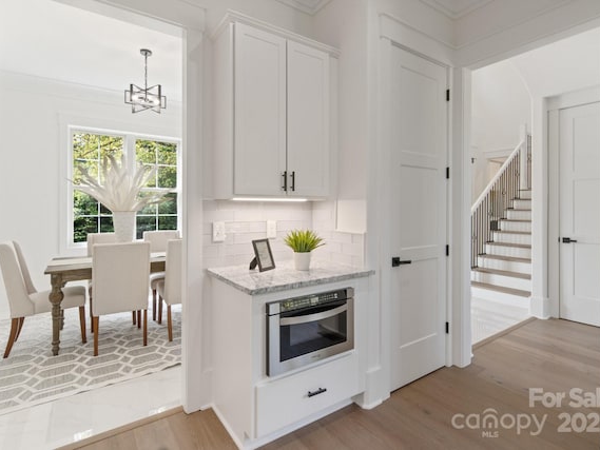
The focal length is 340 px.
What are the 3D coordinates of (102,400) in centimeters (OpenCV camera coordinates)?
(-136, 122, 232)

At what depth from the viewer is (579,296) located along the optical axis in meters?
3.79

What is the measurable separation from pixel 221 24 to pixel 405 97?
4.50 ft

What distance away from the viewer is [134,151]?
17.2ft

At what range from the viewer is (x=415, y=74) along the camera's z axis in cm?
257

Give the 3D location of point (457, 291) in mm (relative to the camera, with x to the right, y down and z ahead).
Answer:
(1318, 558, 2810)

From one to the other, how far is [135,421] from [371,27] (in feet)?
9.66

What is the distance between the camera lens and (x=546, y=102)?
12.9 ft

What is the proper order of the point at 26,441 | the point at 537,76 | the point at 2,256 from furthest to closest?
the point at 537,76
the point at 2,256
the point at 26,441

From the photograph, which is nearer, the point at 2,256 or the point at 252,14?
the point at 252,14

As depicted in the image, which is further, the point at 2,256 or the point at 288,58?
the point at 2,256

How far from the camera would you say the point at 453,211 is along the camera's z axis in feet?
9.18

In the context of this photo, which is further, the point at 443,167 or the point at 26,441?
the point at 443,167

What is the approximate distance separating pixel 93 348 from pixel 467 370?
3.32 metres

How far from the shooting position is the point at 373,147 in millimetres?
2273

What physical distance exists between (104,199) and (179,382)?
1925 mm

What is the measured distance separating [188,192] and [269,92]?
0.82 meters

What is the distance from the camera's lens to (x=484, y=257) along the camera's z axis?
18.1 ft

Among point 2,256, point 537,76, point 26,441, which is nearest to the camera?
point 26,441

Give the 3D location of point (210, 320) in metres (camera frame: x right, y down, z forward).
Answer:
(-0.60, 0.65, 2.26)

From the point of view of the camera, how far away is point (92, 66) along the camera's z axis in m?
4.07

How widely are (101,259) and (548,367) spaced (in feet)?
12.8

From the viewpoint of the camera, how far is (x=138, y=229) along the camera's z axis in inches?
211
